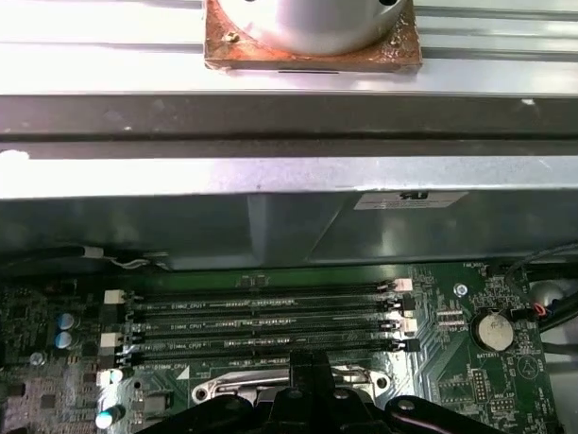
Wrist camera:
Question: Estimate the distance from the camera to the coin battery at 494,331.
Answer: 20.4cm

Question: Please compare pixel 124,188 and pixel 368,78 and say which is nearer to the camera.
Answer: Pixel 124,188

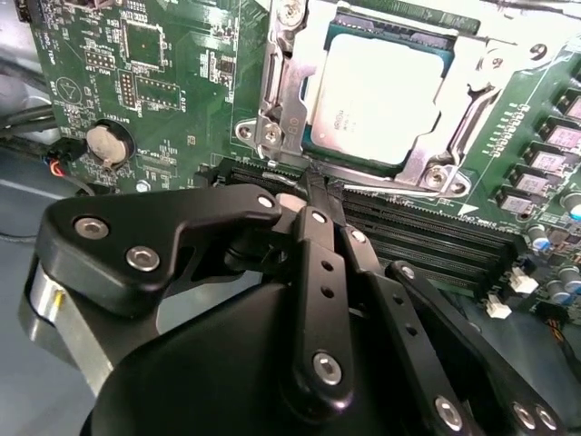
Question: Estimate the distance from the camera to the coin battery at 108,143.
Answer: 17.0cm

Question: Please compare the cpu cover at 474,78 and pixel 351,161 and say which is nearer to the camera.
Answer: The cpu cover at 474,78

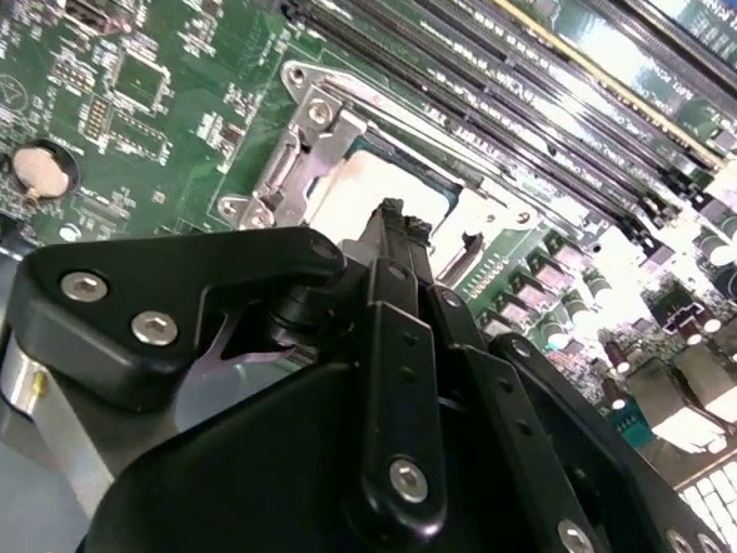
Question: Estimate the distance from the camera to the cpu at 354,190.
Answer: 17.2cm

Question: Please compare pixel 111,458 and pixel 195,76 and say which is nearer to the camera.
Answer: Pixel 111,458

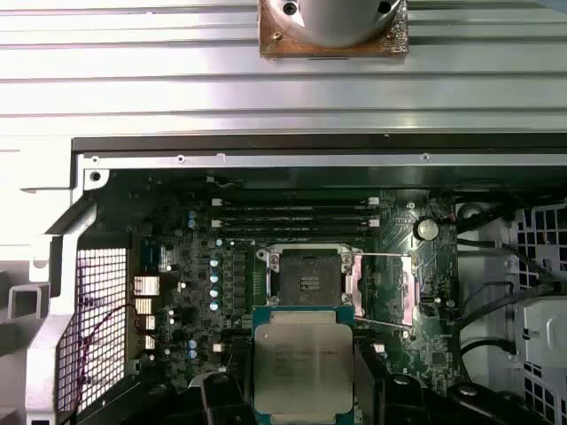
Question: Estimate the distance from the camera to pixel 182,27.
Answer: 37.4cm

